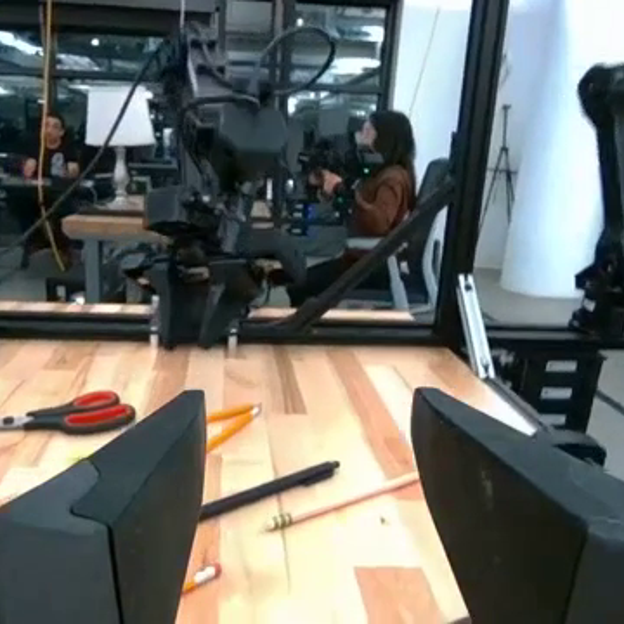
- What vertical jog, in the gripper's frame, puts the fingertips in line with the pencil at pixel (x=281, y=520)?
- Down 22.6 centimetres.
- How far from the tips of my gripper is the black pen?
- 37.8 centimetres.
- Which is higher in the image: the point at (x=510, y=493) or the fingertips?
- The fingertips.
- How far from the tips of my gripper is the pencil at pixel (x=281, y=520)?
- 33.1 centimetres.
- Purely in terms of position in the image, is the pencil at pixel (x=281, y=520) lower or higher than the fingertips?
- Lower.
